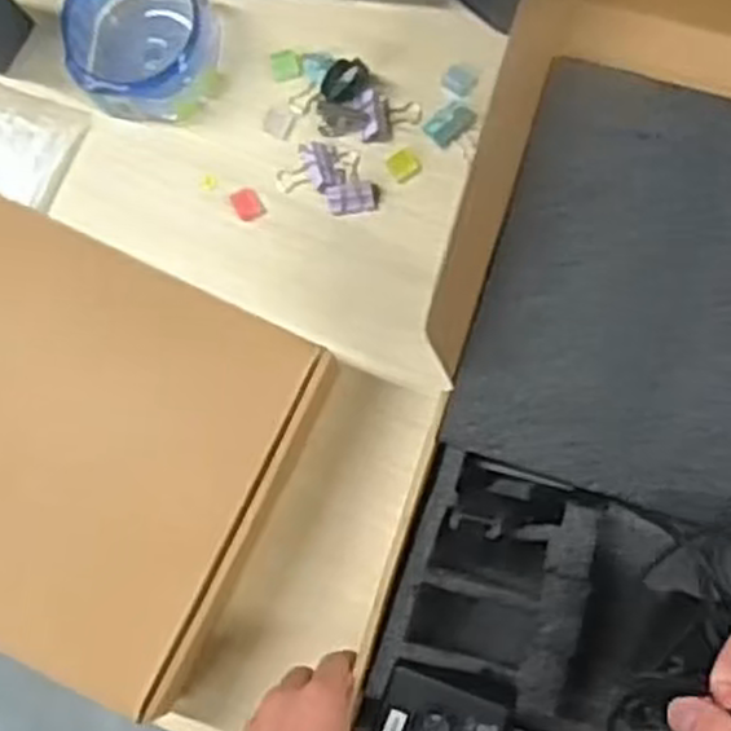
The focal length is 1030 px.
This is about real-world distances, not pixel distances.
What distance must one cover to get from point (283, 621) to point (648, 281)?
0.34m

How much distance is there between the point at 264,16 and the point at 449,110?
155mm

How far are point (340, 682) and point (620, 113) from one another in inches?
14.77

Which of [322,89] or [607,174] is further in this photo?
[322,89]

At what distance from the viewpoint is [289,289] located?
2.367 ft

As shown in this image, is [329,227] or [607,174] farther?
[329,227]

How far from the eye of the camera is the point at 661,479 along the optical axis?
2.029ft

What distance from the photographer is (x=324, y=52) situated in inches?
30.07

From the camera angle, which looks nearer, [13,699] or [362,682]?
[362,682]

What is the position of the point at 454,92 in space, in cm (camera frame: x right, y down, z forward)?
(6.5, -19.9, 75.2)

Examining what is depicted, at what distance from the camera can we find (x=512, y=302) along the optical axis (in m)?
0.63

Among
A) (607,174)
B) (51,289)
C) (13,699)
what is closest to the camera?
(607,174)

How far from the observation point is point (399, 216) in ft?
2.45

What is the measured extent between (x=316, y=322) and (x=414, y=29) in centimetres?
23.4

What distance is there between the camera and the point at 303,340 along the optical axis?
699 millimetres

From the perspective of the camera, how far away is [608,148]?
60.9 centimetres

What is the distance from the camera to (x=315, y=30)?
0.77m

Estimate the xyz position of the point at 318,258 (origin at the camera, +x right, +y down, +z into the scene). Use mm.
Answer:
(-33, -76, 735)

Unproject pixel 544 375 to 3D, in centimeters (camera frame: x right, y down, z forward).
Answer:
(10.9, 0.6, 62.9)

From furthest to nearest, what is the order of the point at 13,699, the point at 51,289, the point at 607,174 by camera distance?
the point at 13,699, the point at 51,289, the point at 607,174

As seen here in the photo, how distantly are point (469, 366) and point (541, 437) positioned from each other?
0.06 meters

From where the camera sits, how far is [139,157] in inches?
30.62

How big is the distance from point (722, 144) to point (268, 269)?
313 millimetres
